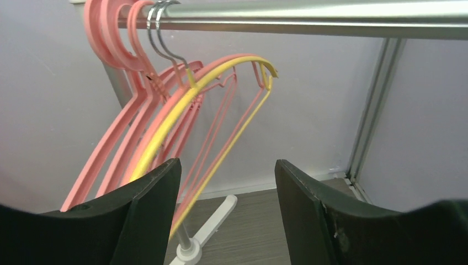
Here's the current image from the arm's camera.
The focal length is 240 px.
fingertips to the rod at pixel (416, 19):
5.0 in
